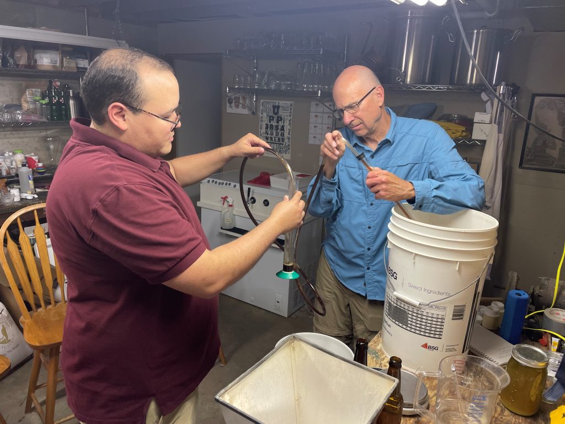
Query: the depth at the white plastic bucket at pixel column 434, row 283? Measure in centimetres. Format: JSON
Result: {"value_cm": 121.2}
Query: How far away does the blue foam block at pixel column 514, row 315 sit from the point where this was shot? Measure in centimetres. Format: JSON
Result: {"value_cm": 143.1}
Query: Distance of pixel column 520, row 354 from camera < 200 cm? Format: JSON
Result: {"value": true}
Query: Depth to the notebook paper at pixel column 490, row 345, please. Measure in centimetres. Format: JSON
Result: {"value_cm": 142.7}
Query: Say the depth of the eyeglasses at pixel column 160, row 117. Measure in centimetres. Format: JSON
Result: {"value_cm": 121.2}
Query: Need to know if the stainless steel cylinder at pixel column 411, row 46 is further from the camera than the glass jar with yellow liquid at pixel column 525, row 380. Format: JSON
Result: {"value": true}
